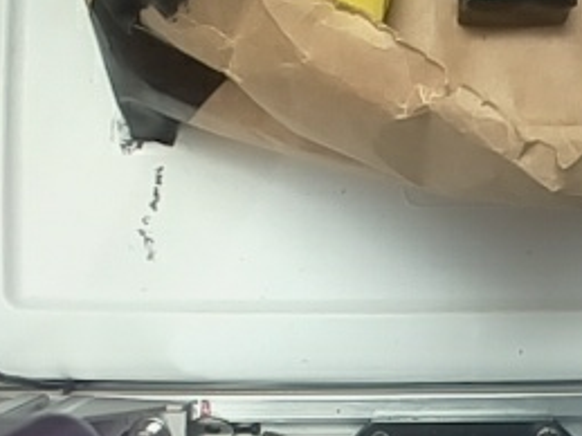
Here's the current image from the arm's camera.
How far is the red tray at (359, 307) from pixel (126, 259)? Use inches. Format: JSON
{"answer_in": null}
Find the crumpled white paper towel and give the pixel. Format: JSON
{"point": null}
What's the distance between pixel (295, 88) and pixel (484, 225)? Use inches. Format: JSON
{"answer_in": 5.1}
